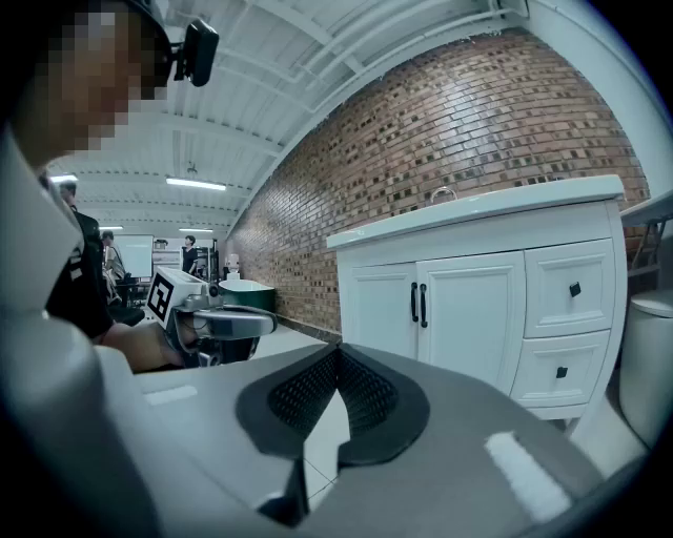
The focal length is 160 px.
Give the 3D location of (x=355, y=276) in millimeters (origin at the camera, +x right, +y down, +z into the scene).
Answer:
(71, 38, 619)

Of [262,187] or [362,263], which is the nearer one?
[362,263]

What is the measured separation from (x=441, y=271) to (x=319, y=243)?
1.257 metres

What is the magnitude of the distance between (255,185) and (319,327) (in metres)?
3.632

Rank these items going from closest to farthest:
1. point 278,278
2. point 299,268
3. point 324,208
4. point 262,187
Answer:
point 324,208 → point 299,268 → point 278,278 → point 262,187

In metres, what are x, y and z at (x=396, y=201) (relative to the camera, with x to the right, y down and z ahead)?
(0.387, -0.432, 0.960)

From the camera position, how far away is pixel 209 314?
0.159 meters

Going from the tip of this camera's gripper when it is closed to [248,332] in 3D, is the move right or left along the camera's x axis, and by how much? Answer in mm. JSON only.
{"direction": "left", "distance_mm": 101}

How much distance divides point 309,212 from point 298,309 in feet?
3.672

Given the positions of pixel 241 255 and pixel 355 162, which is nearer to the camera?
pixel 355 162

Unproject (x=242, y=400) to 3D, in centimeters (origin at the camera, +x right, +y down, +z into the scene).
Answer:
(-3.4, 4.8, 4.2)

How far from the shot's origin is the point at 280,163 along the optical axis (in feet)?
7.577

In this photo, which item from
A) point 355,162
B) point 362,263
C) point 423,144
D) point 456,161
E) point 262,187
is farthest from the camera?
point 262,187

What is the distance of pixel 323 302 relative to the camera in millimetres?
1488

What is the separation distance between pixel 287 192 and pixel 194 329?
2.271 metres

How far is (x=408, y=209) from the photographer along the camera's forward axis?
907 mm

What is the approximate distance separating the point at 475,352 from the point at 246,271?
418.6 cm

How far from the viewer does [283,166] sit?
7.213 feet

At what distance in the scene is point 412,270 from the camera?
463mm

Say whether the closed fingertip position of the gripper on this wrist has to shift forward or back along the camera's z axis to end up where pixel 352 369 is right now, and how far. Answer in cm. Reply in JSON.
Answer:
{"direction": "back", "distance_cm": 2.2}

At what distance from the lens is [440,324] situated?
40.1 centimetres

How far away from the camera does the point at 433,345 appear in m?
0.410

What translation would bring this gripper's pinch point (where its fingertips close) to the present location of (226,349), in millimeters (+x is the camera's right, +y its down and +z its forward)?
(-158, 69, 86)

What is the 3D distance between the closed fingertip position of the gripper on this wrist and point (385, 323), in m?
0.482

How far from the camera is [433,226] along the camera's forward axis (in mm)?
403

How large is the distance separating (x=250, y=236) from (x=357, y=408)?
3.822 meters

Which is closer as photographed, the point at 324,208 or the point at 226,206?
the point at 324,208
